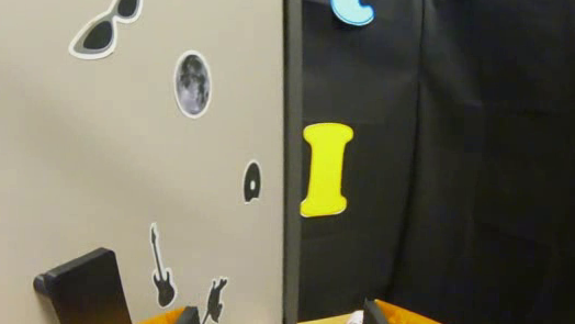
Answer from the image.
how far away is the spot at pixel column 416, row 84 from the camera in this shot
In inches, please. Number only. 38.0
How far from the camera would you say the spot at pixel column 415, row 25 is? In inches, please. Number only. 36.7
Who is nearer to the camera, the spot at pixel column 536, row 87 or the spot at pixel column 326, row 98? spot at pixel column 536, row 87
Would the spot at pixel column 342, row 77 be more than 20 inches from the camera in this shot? yes
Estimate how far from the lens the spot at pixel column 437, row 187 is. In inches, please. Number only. 38.6
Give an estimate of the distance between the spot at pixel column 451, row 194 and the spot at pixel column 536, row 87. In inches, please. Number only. 16.7
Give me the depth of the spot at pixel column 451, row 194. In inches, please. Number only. 37.3
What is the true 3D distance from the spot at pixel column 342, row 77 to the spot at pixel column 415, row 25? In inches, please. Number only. 12.1
